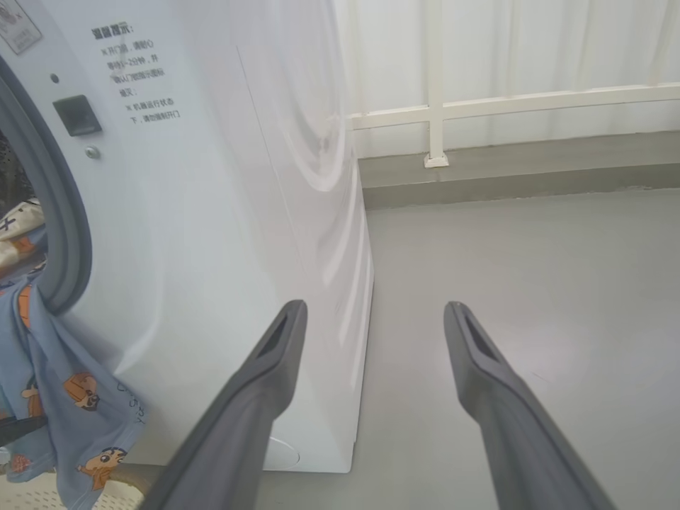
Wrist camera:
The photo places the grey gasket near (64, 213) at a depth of 27 cm.
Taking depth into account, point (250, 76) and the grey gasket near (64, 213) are 17 cm apart.
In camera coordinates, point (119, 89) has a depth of 19 cm.
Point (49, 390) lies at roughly 34 cm from the camera.
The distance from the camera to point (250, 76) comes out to 23 cm.
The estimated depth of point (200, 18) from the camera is 19 cm.
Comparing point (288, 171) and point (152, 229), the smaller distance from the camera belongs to point (152, 229).
